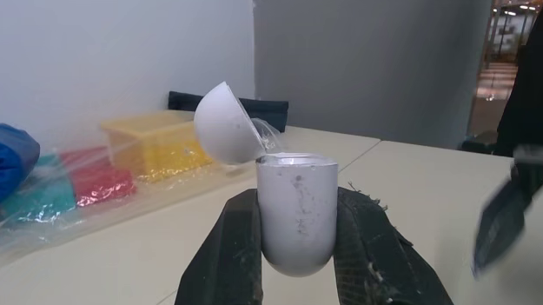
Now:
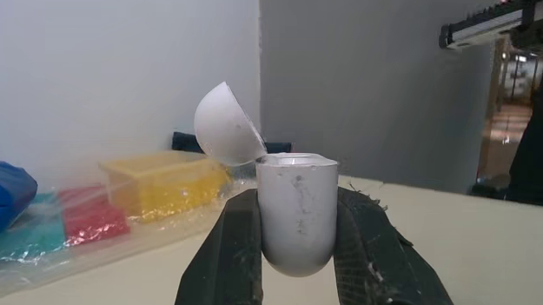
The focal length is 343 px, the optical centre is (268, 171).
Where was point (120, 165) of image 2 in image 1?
[121, 126]
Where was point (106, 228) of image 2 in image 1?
[117, 188]
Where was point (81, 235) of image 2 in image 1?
[93, 195]
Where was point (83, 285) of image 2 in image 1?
[102, 242]
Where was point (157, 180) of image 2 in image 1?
[162, 139]
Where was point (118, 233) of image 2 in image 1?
[129, 192]
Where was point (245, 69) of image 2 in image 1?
[238, 25]
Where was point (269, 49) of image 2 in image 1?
[263, 4]
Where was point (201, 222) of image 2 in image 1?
[208, 179]
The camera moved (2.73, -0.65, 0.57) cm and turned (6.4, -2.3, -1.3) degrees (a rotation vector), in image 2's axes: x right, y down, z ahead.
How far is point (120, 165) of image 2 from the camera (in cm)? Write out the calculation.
In image 1: (121, 126)
Lens distortion: small
Corrected for the turn = (121, 126) rotated by (-6.4, 2.3, 1.3) degrees = (139, 162)
Shift in x = 139 - 120 = 19 px
Pixels from centre = 139 - 268 = -129 px
Depth = (focal length × move right - pixels from centre × move ahead) / shift = (343 × 2.73 - (-129) × 0.57) / 19 = (936.39 - (-73.53)) / 19 = 1009.92 / 19 = 53.2 cm
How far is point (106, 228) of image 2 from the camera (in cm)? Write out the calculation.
In image 1: (117, 188)
Lens distortion: small
Corrected for the turn = (117, 188) rotated by (-6.4, 2.3, 1.3) degrees = (131, 223)
Shift in x = 131 - 106 = 25 px
Pixels from centre = 131 - 268 = -137 px
Depth = (focal length × move right - pixels from centre × move ahead) / shift = (343 × 2.73 - (-137) × 0.57) / 25 = (936.39 - (-78.09)) / 25 = 1014.48 / 25 = 40.6 cm
